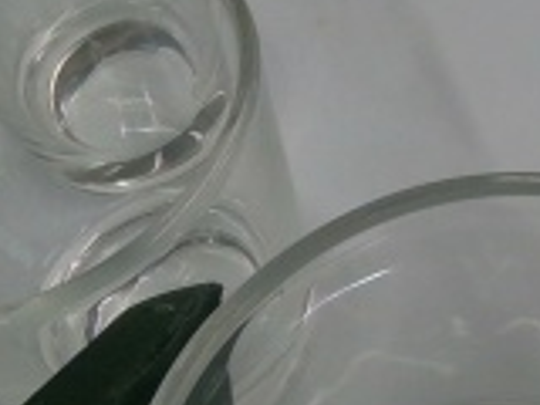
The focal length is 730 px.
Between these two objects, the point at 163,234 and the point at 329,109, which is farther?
the point at 329,109

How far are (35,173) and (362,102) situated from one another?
0.09 m

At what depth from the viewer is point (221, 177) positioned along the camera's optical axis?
8.07 inches

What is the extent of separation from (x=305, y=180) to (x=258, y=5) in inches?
2.68

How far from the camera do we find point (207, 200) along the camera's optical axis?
20.0 cm

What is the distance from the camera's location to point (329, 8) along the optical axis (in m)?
0.23

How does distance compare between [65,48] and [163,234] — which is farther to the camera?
[65,48]

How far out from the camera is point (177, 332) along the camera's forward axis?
0.09m

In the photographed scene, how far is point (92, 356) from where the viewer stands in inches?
3.31

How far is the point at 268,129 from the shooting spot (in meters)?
0.21

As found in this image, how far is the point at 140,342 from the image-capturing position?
0.09m

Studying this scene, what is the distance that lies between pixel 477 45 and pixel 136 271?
11.3cm

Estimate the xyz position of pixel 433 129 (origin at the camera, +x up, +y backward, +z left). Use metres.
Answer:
(0.020, -0.199, -0.045)

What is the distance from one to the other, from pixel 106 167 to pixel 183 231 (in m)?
0.03

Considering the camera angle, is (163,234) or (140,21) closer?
(163,234)

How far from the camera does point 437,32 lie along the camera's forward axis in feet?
0.71

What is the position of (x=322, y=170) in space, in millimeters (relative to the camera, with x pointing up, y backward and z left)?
(8, -200, -15)

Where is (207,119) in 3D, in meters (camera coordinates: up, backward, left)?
(0.022, -0.214, 0.016)

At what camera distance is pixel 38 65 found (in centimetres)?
21.2

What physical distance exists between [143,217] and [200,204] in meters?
0.02
